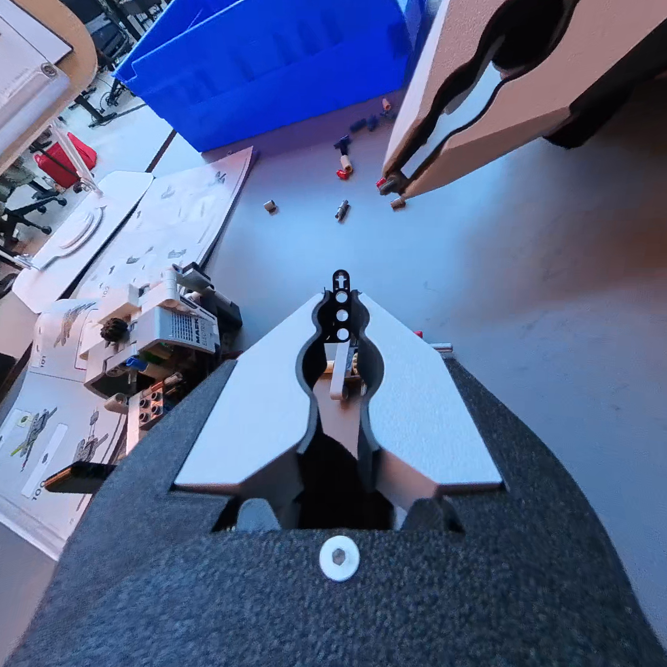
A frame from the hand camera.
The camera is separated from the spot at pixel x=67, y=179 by 3236 mm.
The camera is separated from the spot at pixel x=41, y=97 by 323 mm.
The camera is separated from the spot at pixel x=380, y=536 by 52 mm.
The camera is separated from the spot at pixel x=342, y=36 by 260 mm.
